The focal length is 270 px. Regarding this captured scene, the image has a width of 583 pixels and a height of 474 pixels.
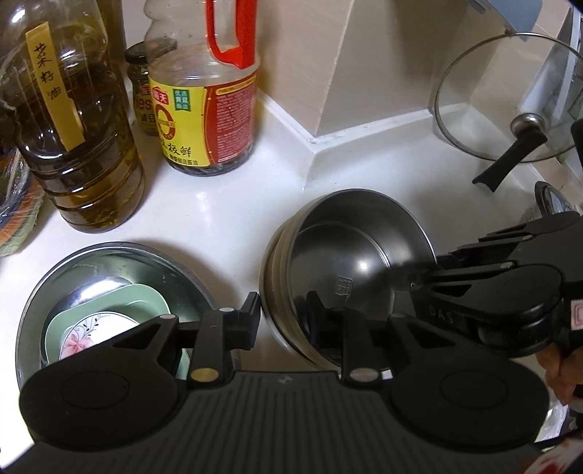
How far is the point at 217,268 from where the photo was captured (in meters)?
0.243

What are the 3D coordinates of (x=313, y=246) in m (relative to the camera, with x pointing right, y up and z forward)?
(0.020, -0.011, 0.185)

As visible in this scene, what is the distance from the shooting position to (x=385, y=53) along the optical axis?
0.210m

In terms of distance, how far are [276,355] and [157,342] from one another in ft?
0.511

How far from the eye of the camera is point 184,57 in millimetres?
183

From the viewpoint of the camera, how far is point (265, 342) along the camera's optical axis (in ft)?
0.700

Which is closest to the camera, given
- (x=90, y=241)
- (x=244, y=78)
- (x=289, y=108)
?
(x=244, y=78)

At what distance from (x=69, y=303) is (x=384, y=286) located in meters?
0.267

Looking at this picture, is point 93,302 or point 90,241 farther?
point 90,241

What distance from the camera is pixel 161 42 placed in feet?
0.565

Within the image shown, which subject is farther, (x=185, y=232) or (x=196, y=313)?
(x=185, y=232)

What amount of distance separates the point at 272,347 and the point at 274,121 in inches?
9.41

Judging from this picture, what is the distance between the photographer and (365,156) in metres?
0.332

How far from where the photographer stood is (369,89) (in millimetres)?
248

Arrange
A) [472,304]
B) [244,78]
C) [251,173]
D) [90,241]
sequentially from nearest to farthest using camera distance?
[472,304]
[244,78]
[90,241]
[251,173]

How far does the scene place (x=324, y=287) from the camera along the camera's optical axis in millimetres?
183

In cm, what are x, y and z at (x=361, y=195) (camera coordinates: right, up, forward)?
(4.8, 2.2, 16.3)

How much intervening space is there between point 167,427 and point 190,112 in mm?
235

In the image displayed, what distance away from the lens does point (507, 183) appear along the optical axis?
0.410 m

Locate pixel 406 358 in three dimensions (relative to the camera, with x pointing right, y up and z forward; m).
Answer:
(0.035, -0.037, 0.066)

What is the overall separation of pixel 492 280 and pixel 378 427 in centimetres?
9.7

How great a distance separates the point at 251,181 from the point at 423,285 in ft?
0.716
